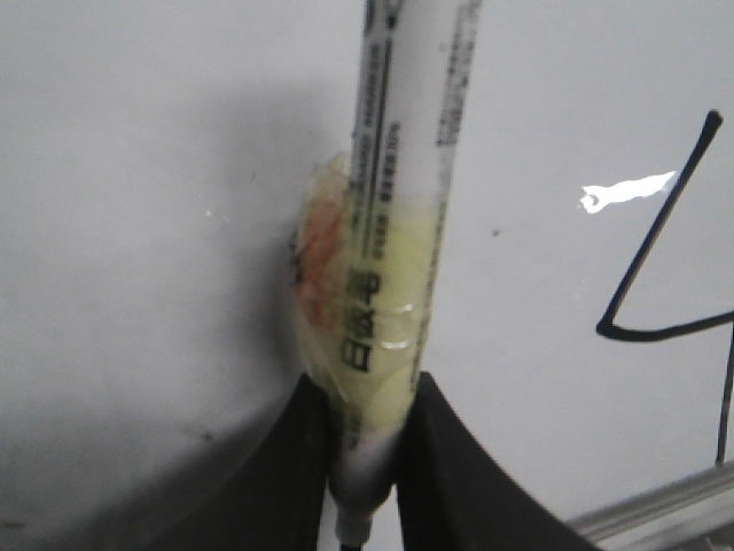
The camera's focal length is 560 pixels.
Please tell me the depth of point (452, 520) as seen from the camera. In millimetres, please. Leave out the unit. 67
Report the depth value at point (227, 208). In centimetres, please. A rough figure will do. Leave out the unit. 13
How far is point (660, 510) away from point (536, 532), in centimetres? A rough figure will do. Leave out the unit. 15
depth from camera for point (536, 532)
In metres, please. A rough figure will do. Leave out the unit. 0.07
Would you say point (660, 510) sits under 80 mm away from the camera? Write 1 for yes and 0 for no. 0
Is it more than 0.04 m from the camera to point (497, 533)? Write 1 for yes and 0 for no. 1
